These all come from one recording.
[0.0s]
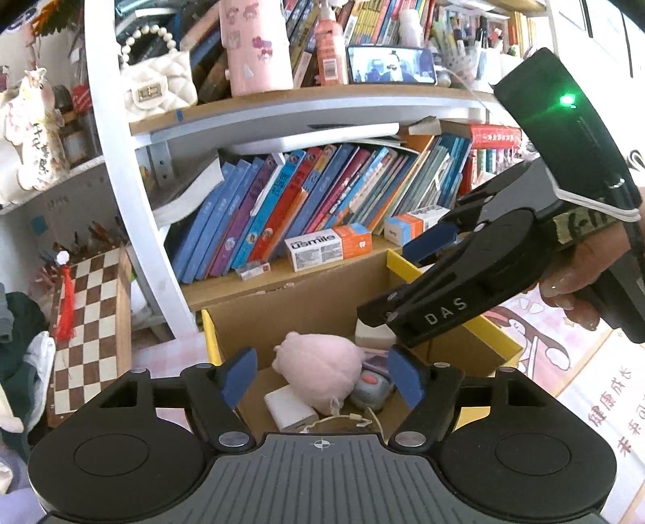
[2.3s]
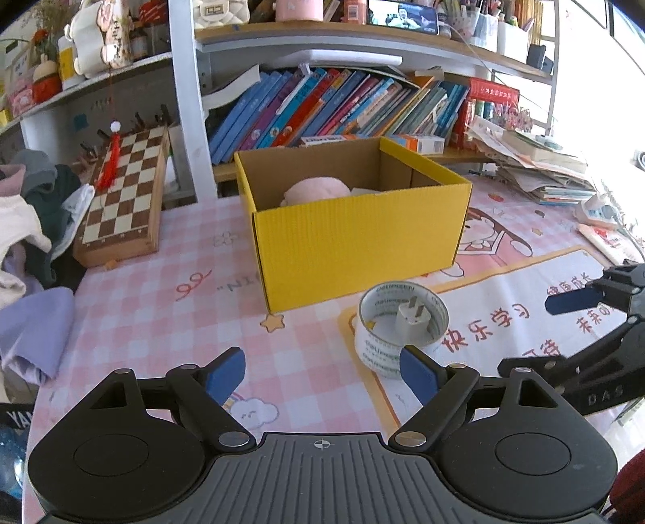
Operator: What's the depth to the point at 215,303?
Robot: Measured from the camera, the point at 215,303 is 327mm away.
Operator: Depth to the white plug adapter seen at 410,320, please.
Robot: Along the camera's viewing axis, the white plug adapter seen at 410,320 is 264mm out.
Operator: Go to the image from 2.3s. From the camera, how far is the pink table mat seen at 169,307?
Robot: From where the picture was taken, the pink table mat seen at 169,307 is about 322mm away.
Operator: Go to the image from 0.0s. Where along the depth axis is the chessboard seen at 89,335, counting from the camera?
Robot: The scene depth at the chessboard seen at 89,335 is 321mm.
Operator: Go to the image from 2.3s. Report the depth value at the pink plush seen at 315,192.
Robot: The pink plush seen at 315,192 has a depth from the camera of 375mm.
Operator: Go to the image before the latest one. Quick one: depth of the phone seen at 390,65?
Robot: The estimated depth of the phone seen at 390,65 from the camera is 389mm.
